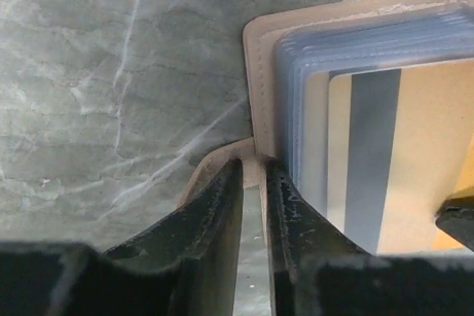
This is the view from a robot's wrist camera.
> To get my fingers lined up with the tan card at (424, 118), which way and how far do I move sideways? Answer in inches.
1.9 inches to the right
